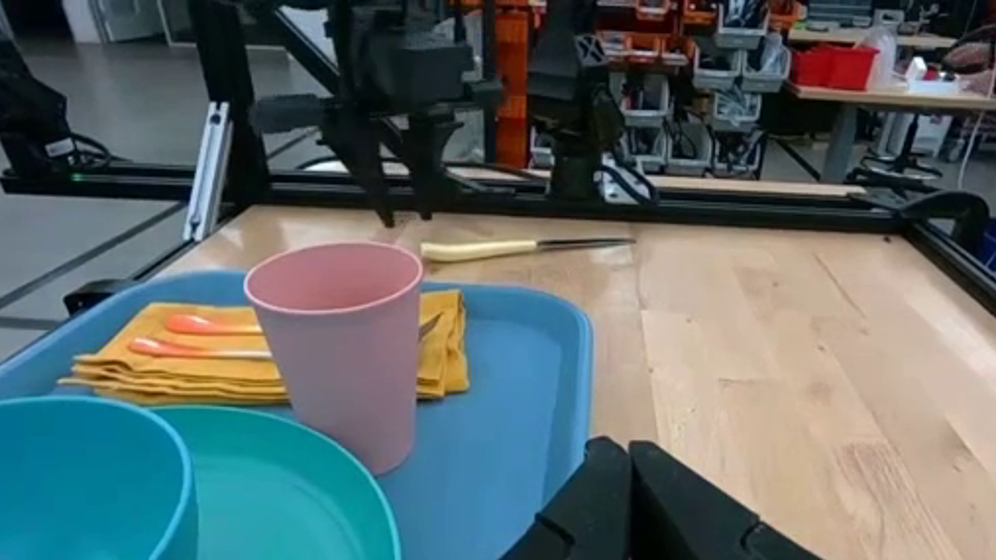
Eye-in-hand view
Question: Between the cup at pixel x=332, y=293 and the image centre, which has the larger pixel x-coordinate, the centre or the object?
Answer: the centre

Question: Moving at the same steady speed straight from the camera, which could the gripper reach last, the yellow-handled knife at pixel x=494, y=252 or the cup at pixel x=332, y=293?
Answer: the yellow-handled knife

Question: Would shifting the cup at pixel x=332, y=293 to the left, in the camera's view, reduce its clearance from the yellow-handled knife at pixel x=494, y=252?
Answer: no

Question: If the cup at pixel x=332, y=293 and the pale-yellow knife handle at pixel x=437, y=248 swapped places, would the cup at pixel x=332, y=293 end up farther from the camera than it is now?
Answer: yes

